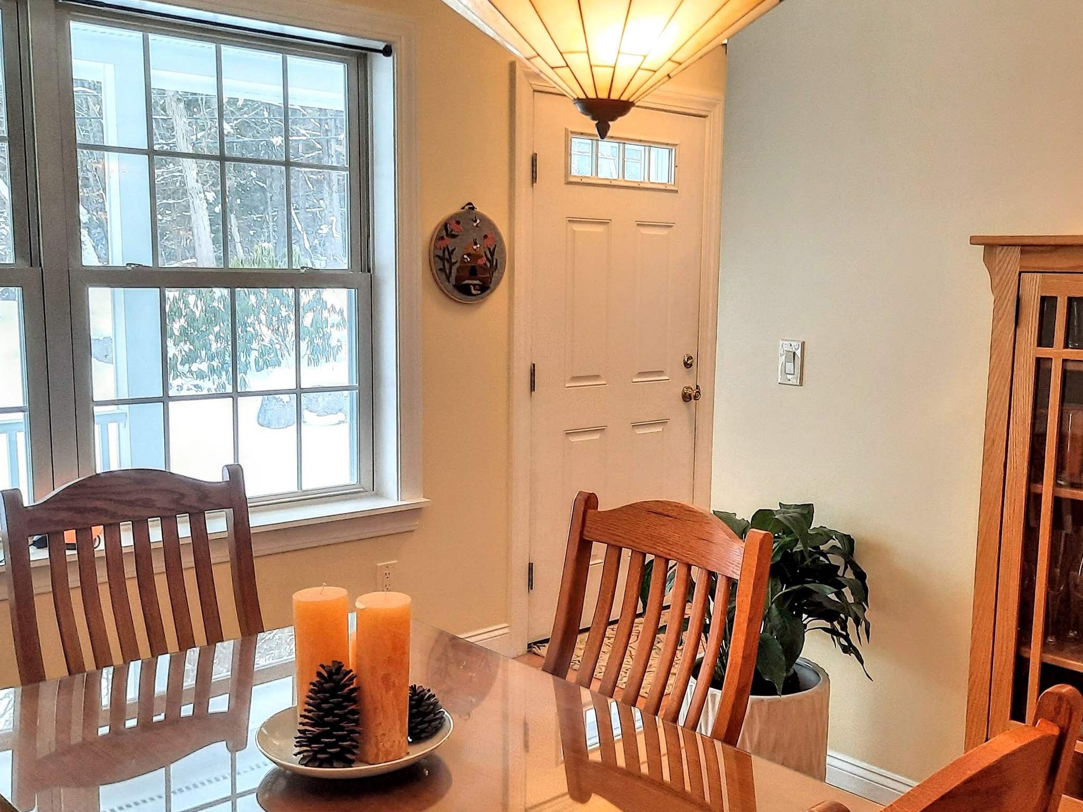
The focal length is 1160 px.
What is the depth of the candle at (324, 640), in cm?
163.4
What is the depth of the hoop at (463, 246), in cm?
397.4
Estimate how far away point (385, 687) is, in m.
1.58
